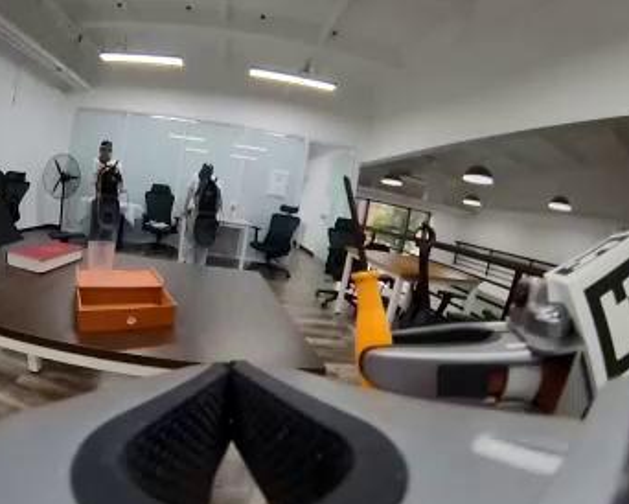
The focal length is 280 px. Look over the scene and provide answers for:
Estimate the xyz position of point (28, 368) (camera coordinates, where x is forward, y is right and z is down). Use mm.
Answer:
(950, -1506, 723)

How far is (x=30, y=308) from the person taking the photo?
44.0 cm

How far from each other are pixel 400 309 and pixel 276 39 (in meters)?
4.12

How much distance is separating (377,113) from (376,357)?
554.8 centimetres

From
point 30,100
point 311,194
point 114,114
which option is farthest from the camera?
point 311,194

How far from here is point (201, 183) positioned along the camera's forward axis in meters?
3.26

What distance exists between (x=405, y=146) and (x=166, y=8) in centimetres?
406.7

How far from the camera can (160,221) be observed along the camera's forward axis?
4.02m

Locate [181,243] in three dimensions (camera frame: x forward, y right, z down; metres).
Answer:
(3.497, -1.802, -0.099)

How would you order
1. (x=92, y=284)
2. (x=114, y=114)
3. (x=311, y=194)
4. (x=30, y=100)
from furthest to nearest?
(x=311, y=194) → (x=114, y=114) → (x=30, y=100) → (x=92, y=284)

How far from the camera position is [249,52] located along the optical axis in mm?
3893

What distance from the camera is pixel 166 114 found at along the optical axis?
3909 mm

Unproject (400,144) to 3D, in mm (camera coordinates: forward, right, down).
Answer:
(4353, 1403, -1645)

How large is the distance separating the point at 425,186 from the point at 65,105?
25.561 ft

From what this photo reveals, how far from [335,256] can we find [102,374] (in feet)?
9.57

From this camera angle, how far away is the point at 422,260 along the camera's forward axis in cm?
194.6

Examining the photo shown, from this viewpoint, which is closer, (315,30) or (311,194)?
(315,30)

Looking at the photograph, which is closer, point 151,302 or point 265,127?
point 151,302

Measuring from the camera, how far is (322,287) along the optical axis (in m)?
4.12

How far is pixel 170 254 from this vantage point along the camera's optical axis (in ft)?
12.53

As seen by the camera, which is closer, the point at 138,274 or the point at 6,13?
the point at 138,274

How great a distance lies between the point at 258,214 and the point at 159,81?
9.781 feet

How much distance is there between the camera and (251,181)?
182.03 inches
